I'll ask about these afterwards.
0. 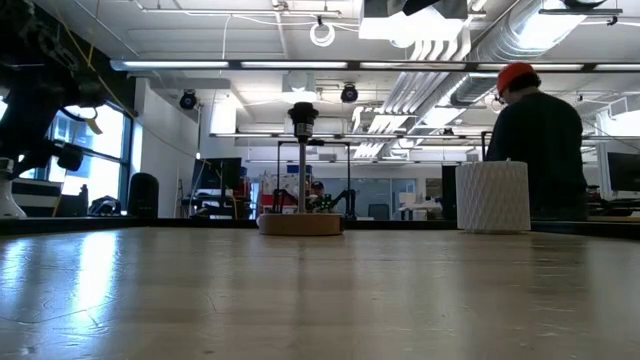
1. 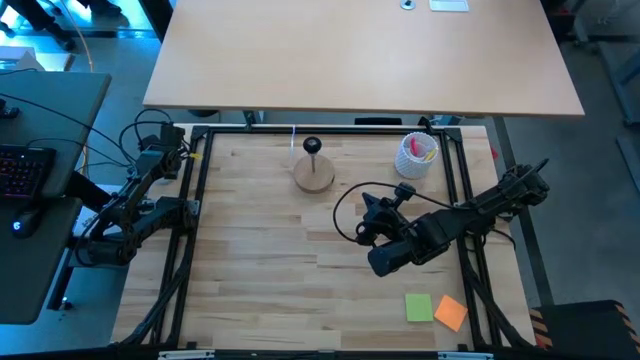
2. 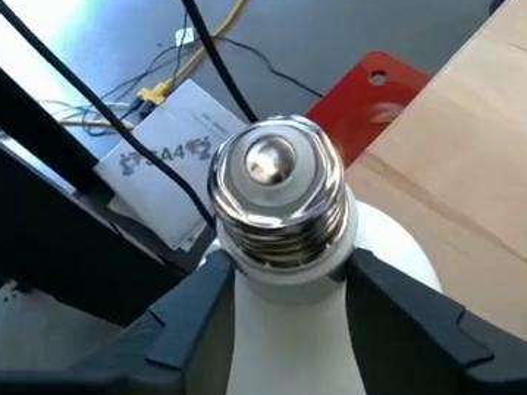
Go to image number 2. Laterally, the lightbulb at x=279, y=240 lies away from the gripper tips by 0.5 cm left.
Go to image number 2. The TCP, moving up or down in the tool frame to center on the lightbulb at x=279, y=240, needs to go 1.5 cm up.
